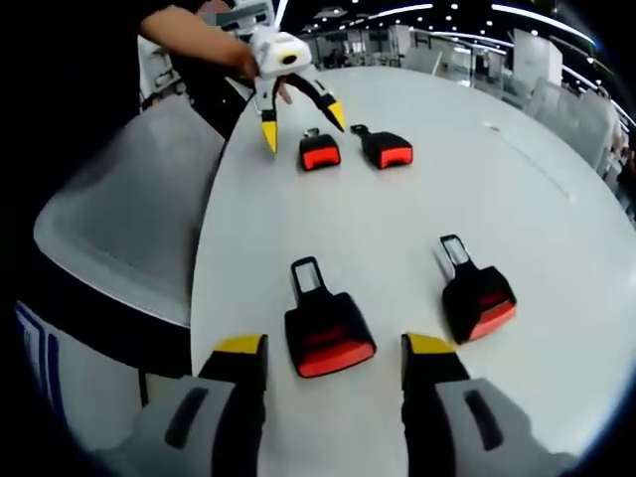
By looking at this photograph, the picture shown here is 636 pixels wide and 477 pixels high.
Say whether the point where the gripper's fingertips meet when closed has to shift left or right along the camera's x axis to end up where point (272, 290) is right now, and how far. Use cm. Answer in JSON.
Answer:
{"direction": "left", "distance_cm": 4.7}

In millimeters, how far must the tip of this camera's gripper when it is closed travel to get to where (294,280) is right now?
55

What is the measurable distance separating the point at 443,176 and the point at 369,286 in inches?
7.12

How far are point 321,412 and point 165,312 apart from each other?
160 mm

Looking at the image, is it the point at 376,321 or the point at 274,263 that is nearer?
the point at 376,321

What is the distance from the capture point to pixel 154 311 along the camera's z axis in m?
0.137

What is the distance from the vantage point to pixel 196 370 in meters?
0.128

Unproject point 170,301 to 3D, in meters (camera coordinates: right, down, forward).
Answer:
(-0.151, 0.057, 0.159)

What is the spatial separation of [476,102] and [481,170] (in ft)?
1.915

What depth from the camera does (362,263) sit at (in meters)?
0.171

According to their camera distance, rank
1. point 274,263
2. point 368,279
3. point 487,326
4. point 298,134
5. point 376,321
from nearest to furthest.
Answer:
point 487,326
point 376,321
point 368,279
point 274,263
point 298,134

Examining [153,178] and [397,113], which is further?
[397,113]

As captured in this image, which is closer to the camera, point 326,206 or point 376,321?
point 376,321

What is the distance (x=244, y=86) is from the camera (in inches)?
39.96

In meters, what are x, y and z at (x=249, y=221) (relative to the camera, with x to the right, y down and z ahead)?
(-0.085, -0.026, 0.226)

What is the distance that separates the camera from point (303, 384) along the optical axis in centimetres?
11.9

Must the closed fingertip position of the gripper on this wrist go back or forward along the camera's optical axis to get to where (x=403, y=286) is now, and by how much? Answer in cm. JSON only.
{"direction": "forward", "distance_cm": 2.7}

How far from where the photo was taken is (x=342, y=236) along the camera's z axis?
0.192 metres

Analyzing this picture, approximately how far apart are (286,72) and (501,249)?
1.151 ft

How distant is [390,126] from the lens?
0.338m

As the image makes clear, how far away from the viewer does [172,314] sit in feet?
0.504

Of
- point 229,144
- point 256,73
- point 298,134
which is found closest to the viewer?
point 256,73

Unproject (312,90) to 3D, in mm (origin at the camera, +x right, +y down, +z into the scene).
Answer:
(-19, -233, 258)

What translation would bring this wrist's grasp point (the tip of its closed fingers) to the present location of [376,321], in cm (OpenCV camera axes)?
(3.2, -0.6, 1.4)

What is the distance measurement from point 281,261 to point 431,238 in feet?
0.454

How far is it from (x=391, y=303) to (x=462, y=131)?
0.393 meters

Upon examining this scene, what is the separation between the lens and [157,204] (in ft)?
0.666
